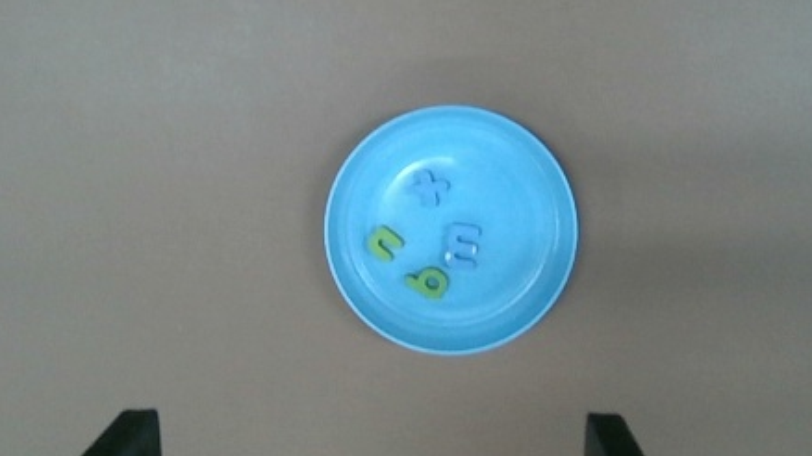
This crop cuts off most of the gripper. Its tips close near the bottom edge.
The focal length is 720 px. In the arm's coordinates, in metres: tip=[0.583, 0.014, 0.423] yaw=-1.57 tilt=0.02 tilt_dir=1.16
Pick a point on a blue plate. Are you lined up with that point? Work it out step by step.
Blue plate: at (358, 267)
Spot straight below the gripper: (415, 216)
Offset right in the picture: about -0.047 m
Offset up in the picture: about -0.041 m
Picture right, in the arm's axes = (cos(yaw), sin(yaw)) = (cos(-1.57), sin(-1.57)) = (0.001, -1.000)
Picture up, in the arm's axes = (-sin(yaw), cos(yaw)) = (1.000, 0.001)
Move = offset right * picture right + offset up * picture up = -0.047 * (0.001, -1.000) + (-0.041) * (1.000, 0.001) = (-0.041, 0.047) m
New position = tip + move = (0.583, 0.014) + (-0.041, 0.047) = (0.542, 0.061) m
Distance to move = sqrt((-0.041)^2 + 0.047^2) = 0.062 m
Lined up (within 0.02 m)? 0.062 >= 0.02, so no
